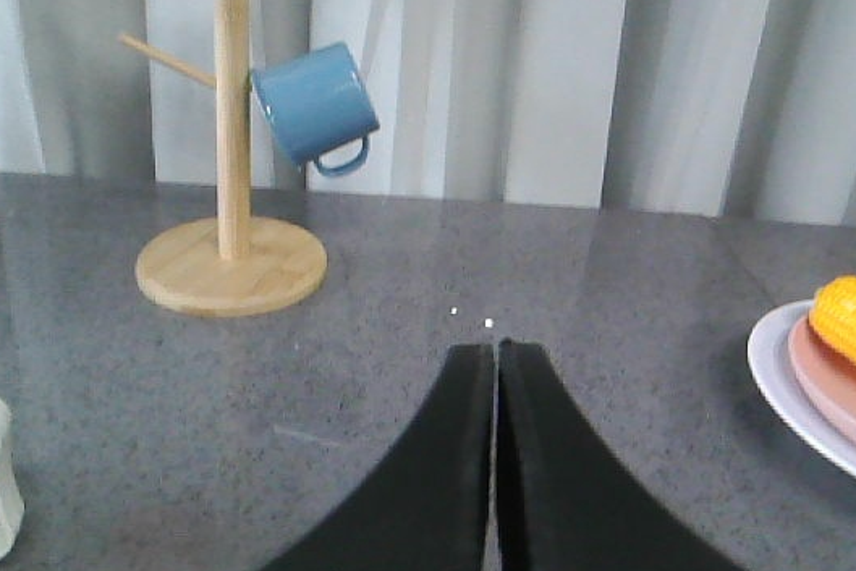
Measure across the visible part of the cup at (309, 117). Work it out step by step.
Real size ≈ 6.6 cm
Opposite edges: (273, 132), (366, 95)
Size in the image = √((366 − 273)² + (132 − 95)²) = 100 px
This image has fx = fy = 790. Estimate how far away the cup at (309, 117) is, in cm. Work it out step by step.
Distance from the camera = focal length × real size / size in the image = 790 × 6.6 / 100 = 52.1 cm
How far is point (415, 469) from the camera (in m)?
0.079
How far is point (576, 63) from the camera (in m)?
0.708
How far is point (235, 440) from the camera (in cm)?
42.9
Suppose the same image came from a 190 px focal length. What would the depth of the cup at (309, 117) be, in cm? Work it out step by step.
Distance from the camera = focal length × real size / size in the image = 190 × 6.6 / 100 = 12.5 cm
